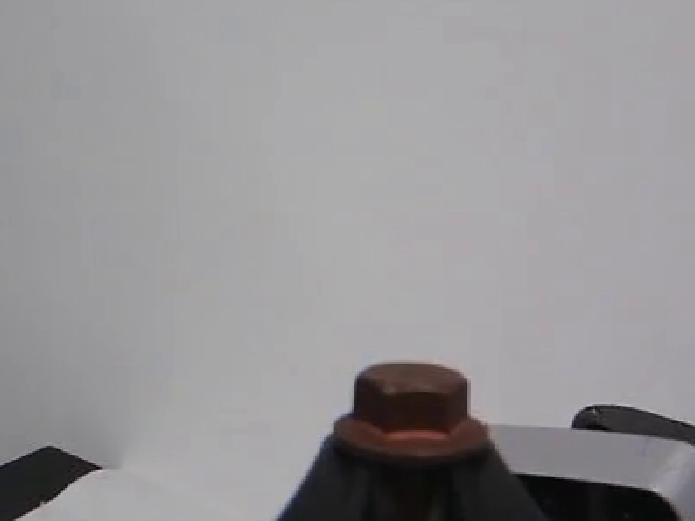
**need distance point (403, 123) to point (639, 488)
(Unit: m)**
Around 0.483 metres

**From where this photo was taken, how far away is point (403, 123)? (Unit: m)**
Around 0.654 metres

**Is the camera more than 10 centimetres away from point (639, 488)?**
Yes

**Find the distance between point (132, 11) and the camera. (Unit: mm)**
Around 731 millimetres

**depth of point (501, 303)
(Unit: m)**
Around 0.646 metres

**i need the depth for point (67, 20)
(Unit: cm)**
Around 75.6 centimetres

